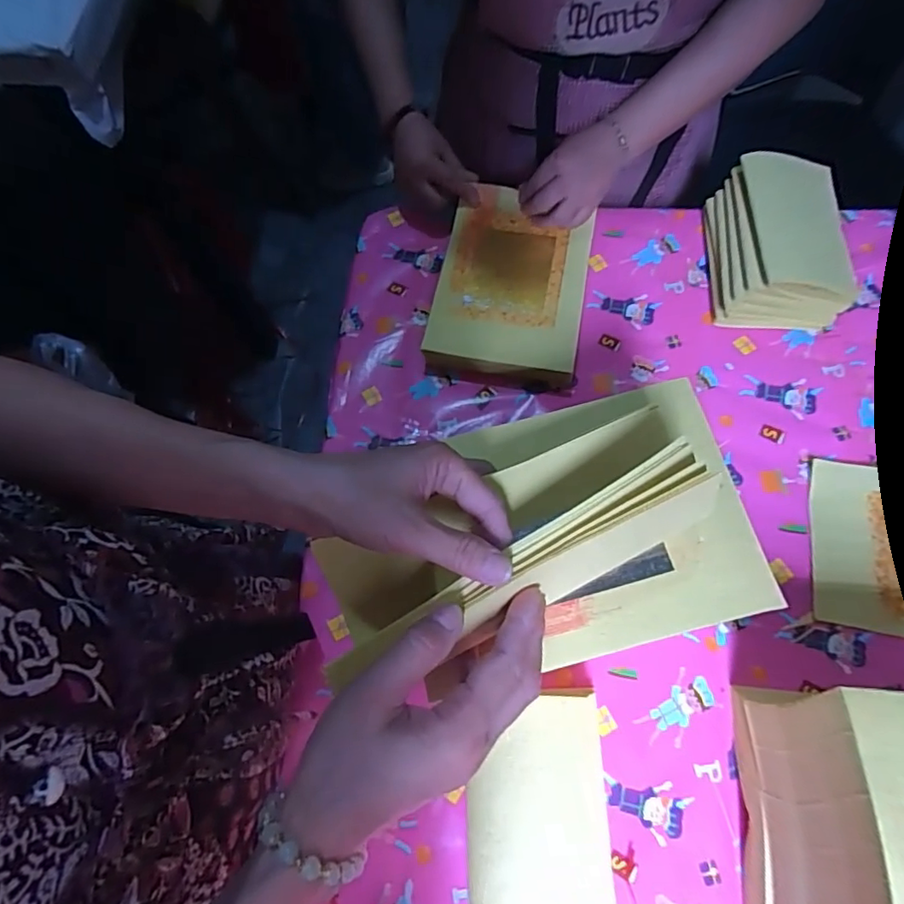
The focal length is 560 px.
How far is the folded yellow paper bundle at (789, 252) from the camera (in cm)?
61.2
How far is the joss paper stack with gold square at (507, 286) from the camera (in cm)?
63.6
